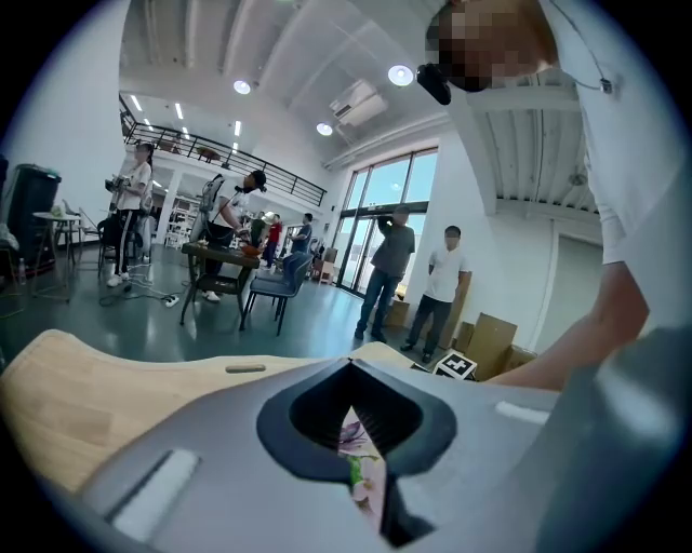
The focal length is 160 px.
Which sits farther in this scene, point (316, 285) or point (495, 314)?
point (316, 285)

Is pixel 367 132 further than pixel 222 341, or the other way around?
pixel 367 132

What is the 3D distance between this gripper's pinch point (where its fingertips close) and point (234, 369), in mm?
475

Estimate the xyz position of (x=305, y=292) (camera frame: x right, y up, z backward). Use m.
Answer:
(-0.893, -0.279, -3.363)

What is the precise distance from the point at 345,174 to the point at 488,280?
5357 mm

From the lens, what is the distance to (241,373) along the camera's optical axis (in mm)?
377

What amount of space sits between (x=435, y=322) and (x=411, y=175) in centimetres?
375.4

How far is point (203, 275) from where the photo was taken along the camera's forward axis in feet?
4.164

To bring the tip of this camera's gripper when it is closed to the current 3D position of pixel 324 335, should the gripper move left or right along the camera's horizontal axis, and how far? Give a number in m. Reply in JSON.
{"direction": "left", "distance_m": 0.264}

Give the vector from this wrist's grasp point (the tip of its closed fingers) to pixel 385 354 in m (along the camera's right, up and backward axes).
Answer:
(0.173, -0.314, -0.628)

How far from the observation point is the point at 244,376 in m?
0.370

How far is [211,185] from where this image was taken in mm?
1280

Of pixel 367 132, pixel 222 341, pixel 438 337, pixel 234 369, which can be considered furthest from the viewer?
pixel 367 132

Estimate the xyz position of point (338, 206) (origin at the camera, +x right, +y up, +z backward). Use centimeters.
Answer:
(-30.8, 246.8, -530.2)

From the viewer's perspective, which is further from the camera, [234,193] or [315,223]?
[315,223]

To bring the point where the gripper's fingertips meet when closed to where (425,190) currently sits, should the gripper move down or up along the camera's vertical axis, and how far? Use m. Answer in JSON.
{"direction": "up", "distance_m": 2.102}

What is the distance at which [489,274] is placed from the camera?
2.081 metres

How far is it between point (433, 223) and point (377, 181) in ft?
8.609

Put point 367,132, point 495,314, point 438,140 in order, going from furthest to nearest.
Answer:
point 367,132 → point 438,140 → point 495,314

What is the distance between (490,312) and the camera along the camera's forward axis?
6.578 feet

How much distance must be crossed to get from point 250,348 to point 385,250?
1720 millimetres

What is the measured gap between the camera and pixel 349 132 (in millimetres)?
4190

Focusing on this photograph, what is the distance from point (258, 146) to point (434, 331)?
6.697 m

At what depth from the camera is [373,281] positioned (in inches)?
78.25

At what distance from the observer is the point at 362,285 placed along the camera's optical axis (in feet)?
14.652

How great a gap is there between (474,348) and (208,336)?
126.16 inches

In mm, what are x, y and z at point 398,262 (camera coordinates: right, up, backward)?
(604, 191, -1905)
